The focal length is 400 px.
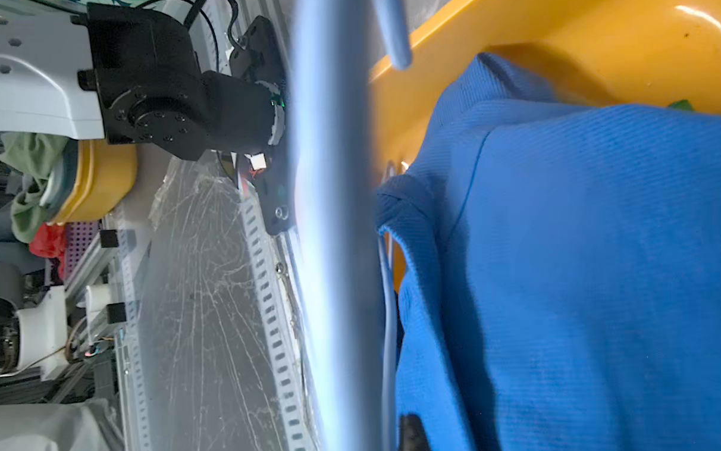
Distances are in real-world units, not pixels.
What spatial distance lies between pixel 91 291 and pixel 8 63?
612mm

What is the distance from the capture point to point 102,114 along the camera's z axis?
27.5cm

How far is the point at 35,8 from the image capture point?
0.559m

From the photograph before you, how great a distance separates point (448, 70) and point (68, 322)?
95.8 cm

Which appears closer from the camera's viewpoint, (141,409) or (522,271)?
(522,271)

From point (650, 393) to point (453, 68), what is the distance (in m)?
0.160

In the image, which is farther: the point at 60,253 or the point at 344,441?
the point at 60,253

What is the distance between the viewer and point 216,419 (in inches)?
18.37

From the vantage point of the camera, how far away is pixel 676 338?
0.345ft

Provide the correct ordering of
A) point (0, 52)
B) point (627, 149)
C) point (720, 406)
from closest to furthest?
1. point (720, 406)
2. point (627, 149)
3. point (0, 52)

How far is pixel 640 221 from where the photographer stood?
114mm

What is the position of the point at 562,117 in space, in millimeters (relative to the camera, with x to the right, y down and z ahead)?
(71, -35, 136)

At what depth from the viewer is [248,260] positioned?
42.3 cm

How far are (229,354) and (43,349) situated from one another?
0.624m

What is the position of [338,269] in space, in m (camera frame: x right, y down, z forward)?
(-0.004, 0.007, 0.075)

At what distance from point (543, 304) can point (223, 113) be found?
28.6 centimetres

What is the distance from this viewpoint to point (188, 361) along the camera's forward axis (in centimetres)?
51.9

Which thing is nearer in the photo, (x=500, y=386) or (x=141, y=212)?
(x=500, y=386)

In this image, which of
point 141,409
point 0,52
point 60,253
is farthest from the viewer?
point 60,253

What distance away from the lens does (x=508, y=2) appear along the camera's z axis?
0.172 meters

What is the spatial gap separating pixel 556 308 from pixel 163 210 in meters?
0.565

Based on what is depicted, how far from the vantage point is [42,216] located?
2.042 feet

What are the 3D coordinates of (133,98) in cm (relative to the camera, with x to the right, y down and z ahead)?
(-15.2, -8.1, 27.4)
